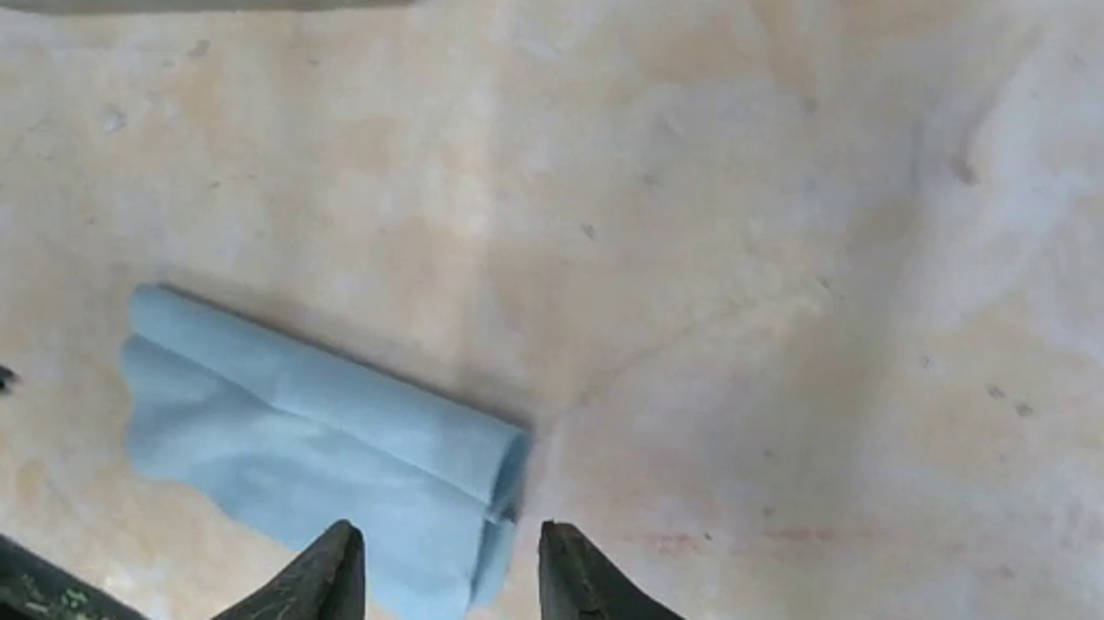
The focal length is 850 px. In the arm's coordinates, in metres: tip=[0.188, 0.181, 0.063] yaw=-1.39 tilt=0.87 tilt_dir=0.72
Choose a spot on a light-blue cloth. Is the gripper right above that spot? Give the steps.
Light-blue cloth: pixel (297, 436)
Spot straight below the gripper: (586, 475)
Offset right in the picture ≈ -0.089 m
Offset up in the picture ≈ 0.001 m
Picture right, in the arm's axes = (cos(yaw), sin(yaw)) = (cos(-1.39), sin(-1.39)) = (0.180, -0.984)
Picture up, in the arm's axes = (-sin(yaw), cos(yaw)) = (0.984, 0.180)
Move = offset right * picture right + offset up * picture up = -0.089 * (0.180, -0.984) + 0.001 * (0.984, 0.180) = (-0.015, 0.088) m
New position = tip + move = (0.188, 0.181) + (-0.015, 0.088) = (0.173, 0.269) m
Length of the move = sqrt((-0.015)^2 + 0.088^2) = 0.089 m
Lined up (within 0.02 m)? 0.089 >= 0.02, so no
